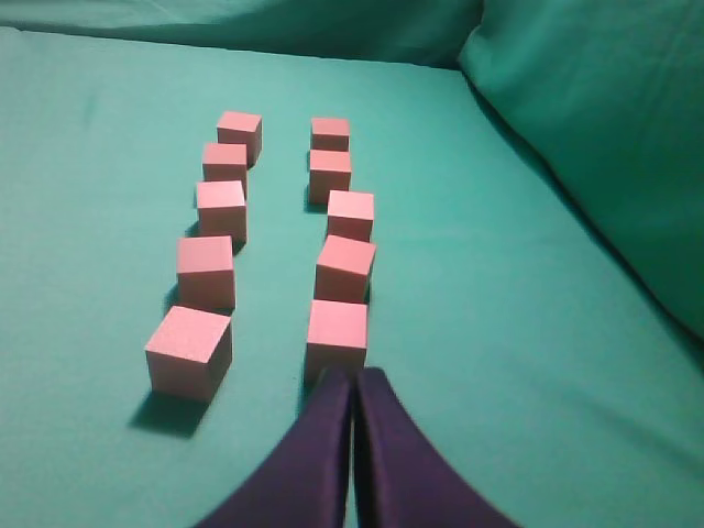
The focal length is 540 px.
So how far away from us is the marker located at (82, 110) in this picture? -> No marker in this image.
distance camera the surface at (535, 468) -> Approx. 25.3 centimetres.
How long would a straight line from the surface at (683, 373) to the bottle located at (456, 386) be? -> Not in the image.
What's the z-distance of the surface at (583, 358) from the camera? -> Approx. 31.3 centimetres.
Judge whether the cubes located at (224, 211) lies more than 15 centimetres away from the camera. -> Yep.
